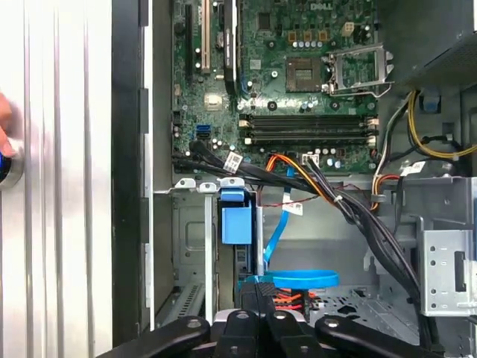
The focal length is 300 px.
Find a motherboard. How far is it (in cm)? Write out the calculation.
Pixel: (258, 85)
Edges: (174, 87), (361, 87)
Size in pixels = 361 − 174 = 187 px
Real size ≈ 21.9 cm
Distance = focal length × real size ÷ size in pixels = 300 × 21.9 ÷ 187 = 35.1 cm
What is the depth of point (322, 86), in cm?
35.5
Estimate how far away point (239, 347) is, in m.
0.090
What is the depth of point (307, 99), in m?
0.356
